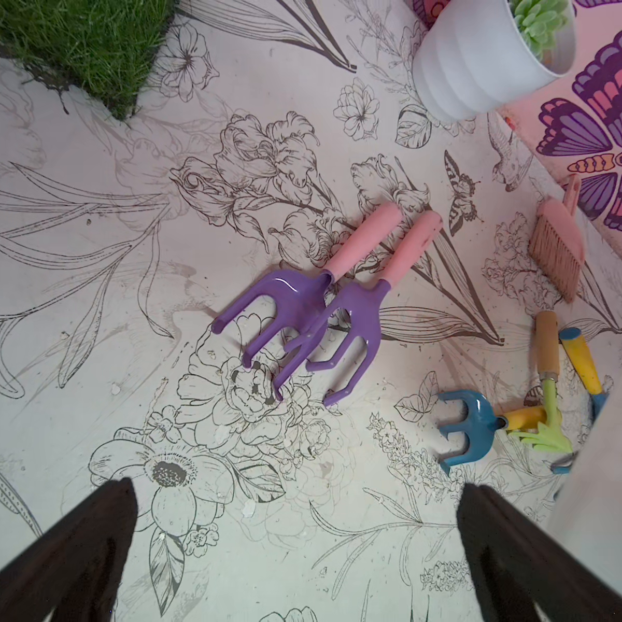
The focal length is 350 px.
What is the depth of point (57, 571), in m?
0.067
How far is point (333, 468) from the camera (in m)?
0.299
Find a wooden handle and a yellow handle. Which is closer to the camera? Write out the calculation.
Wooden handle: pixel (549, 366), depth ~ 42.5 cm
Yellow handle: pixel (573, 340), depth ~ 47.2 cm
Depths: 42.5 < 47.2
Closer: wooden handle
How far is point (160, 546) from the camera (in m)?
0.233
